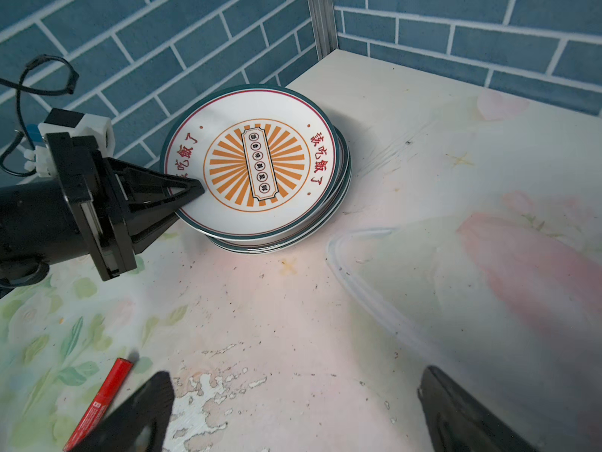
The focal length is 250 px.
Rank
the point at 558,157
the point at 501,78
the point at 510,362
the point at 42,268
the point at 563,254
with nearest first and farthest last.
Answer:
the point at 42,268 < the point at 510,362 < the point at 563,254 < the point at 558,157 < the point at 501,78

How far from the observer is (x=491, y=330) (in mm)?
197

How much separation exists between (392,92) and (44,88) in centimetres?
47.9

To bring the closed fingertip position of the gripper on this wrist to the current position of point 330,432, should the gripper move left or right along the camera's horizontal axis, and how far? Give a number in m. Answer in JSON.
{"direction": "right", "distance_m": 0.026}

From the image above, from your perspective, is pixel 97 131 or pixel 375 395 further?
pixel 97 131

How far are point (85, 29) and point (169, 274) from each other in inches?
12.53

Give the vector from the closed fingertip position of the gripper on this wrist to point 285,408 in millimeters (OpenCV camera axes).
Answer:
(-9, 86, 109)

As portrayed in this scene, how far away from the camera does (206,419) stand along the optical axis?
21.1cm

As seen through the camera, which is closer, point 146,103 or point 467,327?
point 467,327

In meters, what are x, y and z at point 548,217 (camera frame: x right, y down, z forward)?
(0.221, -0.007, 0.235)

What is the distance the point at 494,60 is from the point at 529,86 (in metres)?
0.05

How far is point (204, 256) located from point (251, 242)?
0.324ft

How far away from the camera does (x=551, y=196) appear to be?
24.5cm

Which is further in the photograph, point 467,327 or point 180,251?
point 180,251

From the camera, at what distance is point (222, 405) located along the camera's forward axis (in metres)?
0.21

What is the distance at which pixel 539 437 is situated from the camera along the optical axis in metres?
0.16

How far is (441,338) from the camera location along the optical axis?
20.2 centimetres

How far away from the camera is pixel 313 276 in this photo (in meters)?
0.26

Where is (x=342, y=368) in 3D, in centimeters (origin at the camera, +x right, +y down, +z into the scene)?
(3.4, 11.1, 20.7)

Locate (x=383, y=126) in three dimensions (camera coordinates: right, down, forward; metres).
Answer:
(0.112, -0.126, 0.356)

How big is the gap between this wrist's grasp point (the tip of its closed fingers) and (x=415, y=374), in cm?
14.6

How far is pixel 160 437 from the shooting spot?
0.08 metres

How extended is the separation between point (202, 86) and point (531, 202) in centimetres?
48.6

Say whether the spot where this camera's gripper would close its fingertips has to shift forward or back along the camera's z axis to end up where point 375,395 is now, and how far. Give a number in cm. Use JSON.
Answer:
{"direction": "forward", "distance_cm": 9.9}

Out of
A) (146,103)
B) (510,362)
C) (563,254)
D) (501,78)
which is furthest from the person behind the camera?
(146,103)

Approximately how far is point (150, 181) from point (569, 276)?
1.136ft

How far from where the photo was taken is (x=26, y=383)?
0.916 feet
